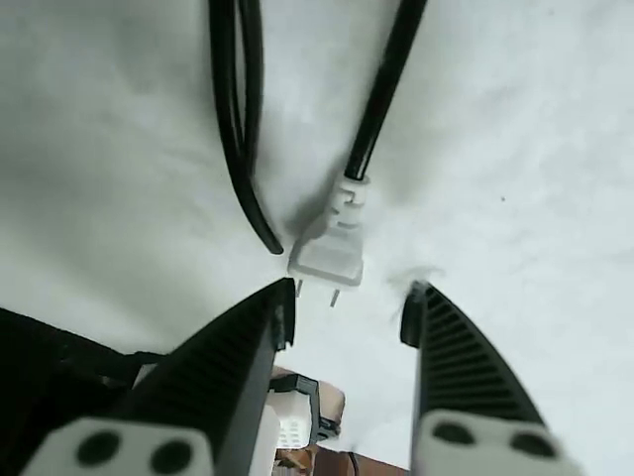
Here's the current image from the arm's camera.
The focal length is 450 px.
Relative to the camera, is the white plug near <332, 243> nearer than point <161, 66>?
no

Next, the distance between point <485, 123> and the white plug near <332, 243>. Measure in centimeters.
5.3 cm

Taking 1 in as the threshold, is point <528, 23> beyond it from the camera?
yes

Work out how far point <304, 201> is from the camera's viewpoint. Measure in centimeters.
13.5 cm

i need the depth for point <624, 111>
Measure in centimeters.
9.9 cm

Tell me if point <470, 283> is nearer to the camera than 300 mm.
yes

